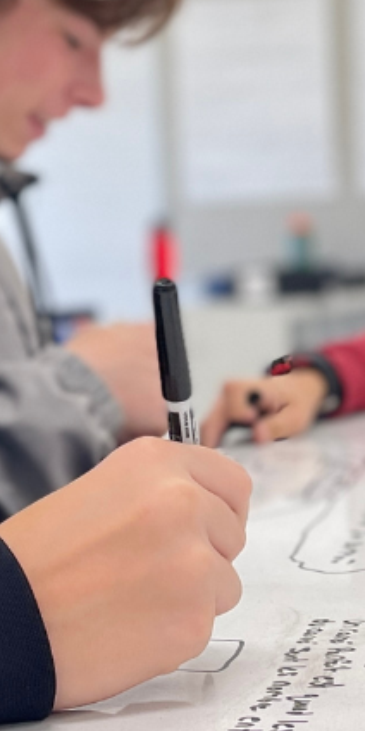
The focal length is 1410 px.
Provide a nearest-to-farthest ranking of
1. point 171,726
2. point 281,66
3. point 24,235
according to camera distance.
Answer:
point 171,726, point 24,235, point 281,66

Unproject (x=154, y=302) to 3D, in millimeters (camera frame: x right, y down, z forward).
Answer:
(-14, -30, 674)

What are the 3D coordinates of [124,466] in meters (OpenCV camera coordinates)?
(-0.02, 0.04, 0.60)

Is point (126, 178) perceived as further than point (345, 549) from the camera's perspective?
Yes

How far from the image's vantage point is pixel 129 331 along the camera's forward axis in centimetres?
122

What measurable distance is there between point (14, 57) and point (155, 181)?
237 cm

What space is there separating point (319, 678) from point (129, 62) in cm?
314

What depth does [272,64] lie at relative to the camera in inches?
139

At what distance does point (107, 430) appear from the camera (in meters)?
1.11

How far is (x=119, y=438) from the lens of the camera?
117cm

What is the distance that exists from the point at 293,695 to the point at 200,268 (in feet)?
10.1

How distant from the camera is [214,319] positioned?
9.77 feet

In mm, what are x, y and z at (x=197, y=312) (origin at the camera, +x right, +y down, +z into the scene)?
(31, -112, 3005)

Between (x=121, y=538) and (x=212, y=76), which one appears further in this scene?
(x=212, y=76)

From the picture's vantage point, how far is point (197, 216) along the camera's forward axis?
3600 mm

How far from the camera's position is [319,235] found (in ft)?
11.6

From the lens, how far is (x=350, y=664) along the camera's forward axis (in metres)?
0.59

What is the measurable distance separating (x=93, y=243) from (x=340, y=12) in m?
0.85

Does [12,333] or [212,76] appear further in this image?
[212,76]

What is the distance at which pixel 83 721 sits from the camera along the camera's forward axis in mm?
550

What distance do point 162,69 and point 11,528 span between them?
3097mm

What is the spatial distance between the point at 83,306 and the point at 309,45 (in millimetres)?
858

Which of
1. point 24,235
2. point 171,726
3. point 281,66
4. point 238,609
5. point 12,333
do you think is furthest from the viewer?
point 281,66
